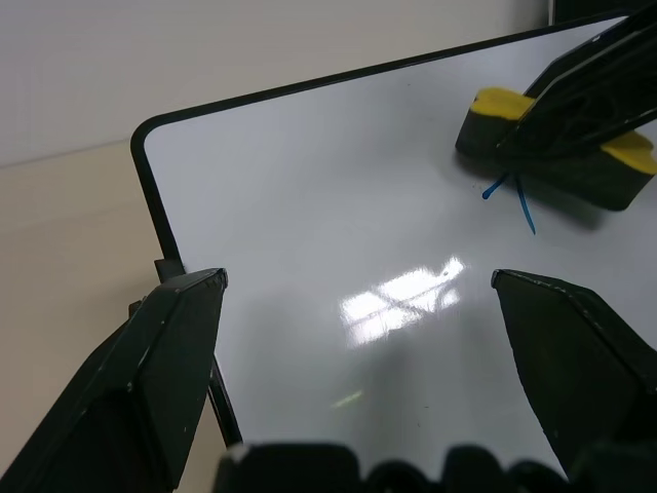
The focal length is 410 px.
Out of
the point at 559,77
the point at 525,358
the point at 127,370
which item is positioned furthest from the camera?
the point at 559,77

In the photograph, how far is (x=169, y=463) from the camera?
69 millimetres

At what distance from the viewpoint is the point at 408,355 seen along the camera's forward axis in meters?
0.129

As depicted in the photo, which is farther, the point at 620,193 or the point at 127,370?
the point at 620,193

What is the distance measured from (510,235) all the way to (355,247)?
0.063 metres

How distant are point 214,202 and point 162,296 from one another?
70 mm

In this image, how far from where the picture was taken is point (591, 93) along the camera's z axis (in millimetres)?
122

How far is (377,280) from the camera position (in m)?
0.139

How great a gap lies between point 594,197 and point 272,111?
4.90 inches

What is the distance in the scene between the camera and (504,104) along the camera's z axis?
0.472 feet

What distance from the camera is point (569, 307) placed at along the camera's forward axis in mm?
75

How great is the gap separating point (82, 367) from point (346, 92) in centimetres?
13.9

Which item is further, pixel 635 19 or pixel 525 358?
pixel 635 19

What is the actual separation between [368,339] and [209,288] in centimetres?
5.8

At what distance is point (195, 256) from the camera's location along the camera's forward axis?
131mm

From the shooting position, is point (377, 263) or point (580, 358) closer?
point (580, 358)

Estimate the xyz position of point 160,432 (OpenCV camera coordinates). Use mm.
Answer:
(-28, 31, 66)

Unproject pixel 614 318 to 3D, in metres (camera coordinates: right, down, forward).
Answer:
(0.051, 0.013, 0.071)

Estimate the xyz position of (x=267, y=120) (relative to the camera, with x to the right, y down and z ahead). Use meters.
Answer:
(-0.023, -0.049, 0.156)

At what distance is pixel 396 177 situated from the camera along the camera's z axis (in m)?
0.158

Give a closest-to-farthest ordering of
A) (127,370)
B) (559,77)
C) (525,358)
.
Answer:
(127,370)
(525,358)
(559,77)

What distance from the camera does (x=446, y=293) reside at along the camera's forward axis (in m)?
0.141

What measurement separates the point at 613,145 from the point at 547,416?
4.01 inches
